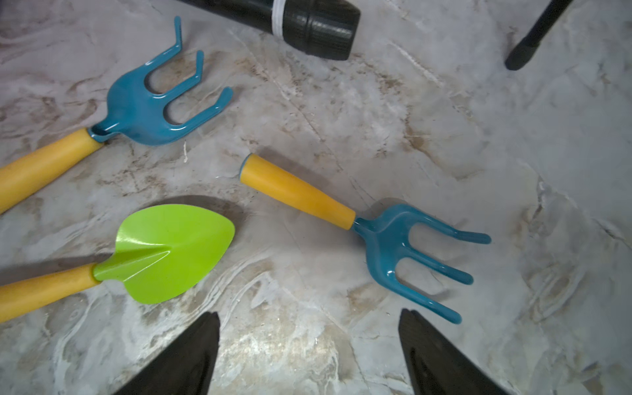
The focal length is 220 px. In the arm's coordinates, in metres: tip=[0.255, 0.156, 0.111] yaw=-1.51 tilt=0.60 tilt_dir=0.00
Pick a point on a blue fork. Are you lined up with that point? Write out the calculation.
Blue fork: pixel (385, 232)
Spot straight below the gripper: (307, 274)
Error right in the image ~ 0.067 m
Error up in the image ~ 0.035 m
Image right, in the arm's axes = (cos(yaw), sin(yaw)) = (cos(-1.51), sin(-1.51)) = (0.061, -0.998)
Image up, in the arm's axes = (-sin(yaw), cos(yaw)) = (0.998, 0.061)
Move = error right * image right + error up * image up = 0.067 * (0.061, -0.998) + 0.035 * (0.998, 0.061) = (0.039, -0.065) m
New position = tip + move = (0.255, 0.156) + (0.039, -0.065) = (0.294, 0.091) m
Distance to move = sqrt(0.039**2 + (-0.065)**2) = 0.076 m
Lined up (within 0.02 m)? 0.076 >= 0.02, so no
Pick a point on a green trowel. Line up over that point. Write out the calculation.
Green trowel: pixel (174, 240)
Spot straight below the gripper: (307, 274)
Error right in the image ~ -0.113 m
Error up in the image ~ 0.027 m
Image right, in the arm's axes = (cos(yaw), sin(yaw)) = (cos(-1.51), sin(-1.51)) = (0.061, -0.998)
Image up, in the arm's axes = (-sin(yaw), cos(yaw)) = (0.998, 0.061)
Move = error right * image right + error up * image up = -0.113 * (0.061, -0.998) + 0.027 * (0.998, 0.061) = (0.020, 0.114) m
New position = tip + move = (0.255, 0.156) + (0.020, 0.114) = (0.275, 0.270) m
Distance to move = sqrt(0.020**2 + 0.114**2) = 0.116 m
Lined up already (within 0.02 m)? 0.116 >= 0.02, so no
